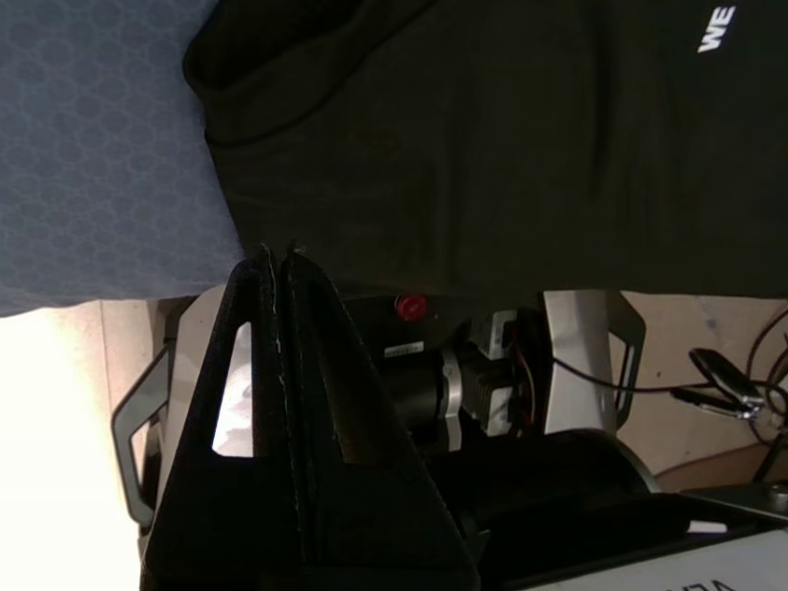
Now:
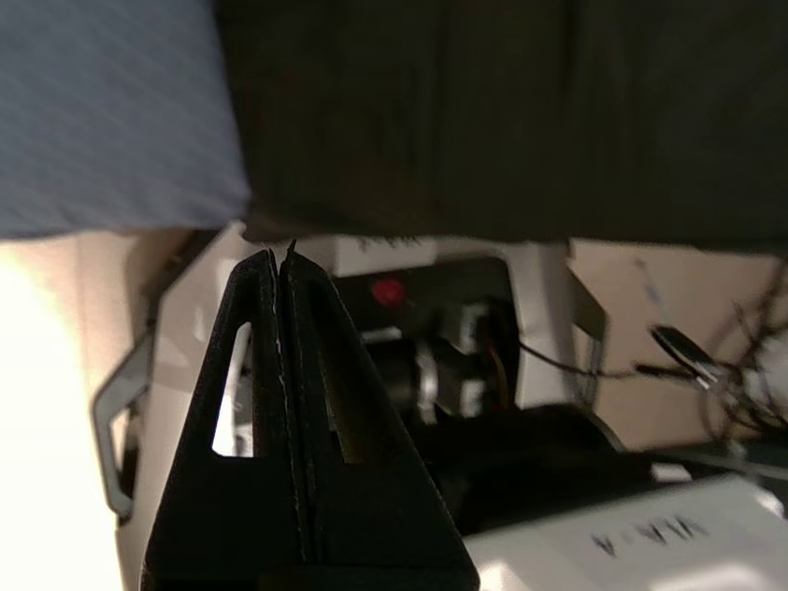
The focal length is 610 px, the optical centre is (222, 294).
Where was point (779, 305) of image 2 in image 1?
out of view
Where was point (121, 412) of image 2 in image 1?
[142, 428]
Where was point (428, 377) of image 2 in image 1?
[453, 386]
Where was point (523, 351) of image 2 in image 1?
[555, 364]
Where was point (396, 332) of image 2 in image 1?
[420, 345]
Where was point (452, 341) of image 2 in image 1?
[480, 346]
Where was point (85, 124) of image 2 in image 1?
[73, 235]
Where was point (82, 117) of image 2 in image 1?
[70, 228]
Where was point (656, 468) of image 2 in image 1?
[691, 519]
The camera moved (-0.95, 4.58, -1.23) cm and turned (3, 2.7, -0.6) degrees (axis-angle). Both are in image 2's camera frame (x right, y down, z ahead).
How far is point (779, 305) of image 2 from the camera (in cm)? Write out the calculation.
Same point in image 1: out of view, so can't triangulate
Estimated depth: about 105.9 cm
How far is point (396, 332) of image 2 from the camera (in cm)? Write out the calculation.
Same point in image 1: (420, 345)
Lens distortion: small
Without the rotation = (420, 345) rotated by (-3, -2.7, 0.6) degrees = (389, 378)
Shift in y = 378 - 332 = 46 px
Pixels from centre = 378 - 294 = 84 px
Depth = (focal length * move down - pixels from centre * move ahead) / shift = (610 * 4.58 - 84 * (-1.23)) / 46 = (2793.8 - (-103.32)) / 46 = 2897.12 / 46 = 63.0 cm
